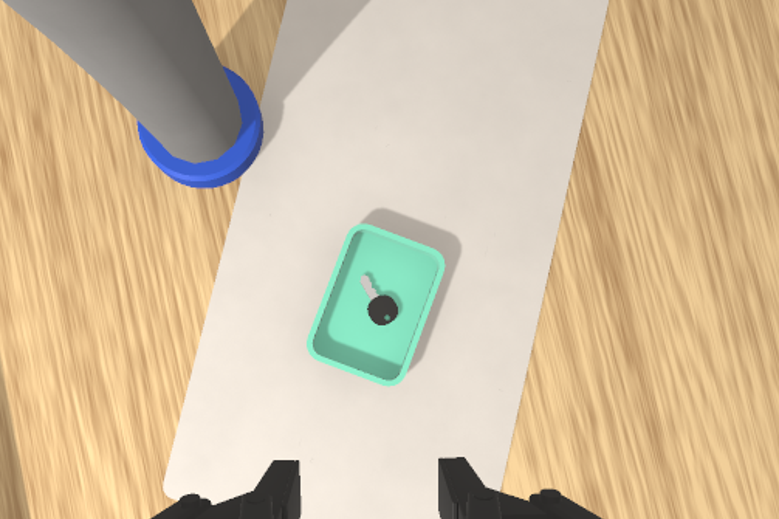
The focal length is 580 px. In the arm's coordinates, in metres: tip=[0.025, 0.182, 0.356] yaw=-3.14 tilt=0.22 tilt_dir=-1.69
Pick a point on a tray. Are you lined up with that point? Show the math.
Tray: pixel (347, 304)
Going straight down, the gripper lands at: (357, 401)
Gap right in the picture ≈ -0.006 m
Gap up in the picture ≈ 0.073 m
Picture right, in the arm's axes = (cos(yaw), sin(yaw)) = (cos(-3.14), sin(-3.14)) = (-1.000, -0.002)
Picture up, in the arm's axes = (-sin(yaw), cos(yaw)) = (0.002, -1.000)
Move = gap right * picture right + gap up * picture up = -0.006 * (-1.000, -0.002) + 0.073 * (0.002, -1.000) = (0.006, -0.073) m
Goal = tip + move = (0.025, 0.182) + (0.006, -0.073) = (0.031, 0.109) m
Length of the move = sqrt(0.006^2 + (-0.073)^2) = 0.073 m
Lined up (within 0.02 m)? 0.073 >= 0.02, so no
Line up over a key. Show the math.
Key: pixel (378, 304)
Going straight down, the gripper lands at: (357, 401)
Gap right in the picture ≈ 0.017 m
Gap up in the picture ≈ 0.072 m
Picture right, in the arm's axes = (cos(yaw), sin(yaw)) = (cos(-3.14), sin(-3.14)) = (-1.000, -0.002)
Picture up, in the arm's axes = (-sin(yaw), cos(yaw)) = (0.002, -1.000)
Move = gap right * picture right + gap up * picture up = 0.017 * (-1.000, -0.002) + 0.072 * (0.002, -1.000) = (-0.017, -0.072) m
Goal = tip + move = (0.025, 0.182) + (-0.017, -0.072) = (0.008, 0.110) m
Length of the move = sqrt((-0.017)^2 + (-0.072)^2) = 0.074 m
Lined up before moving (within 0.02 m)? 0.074 >= 0.02, so no
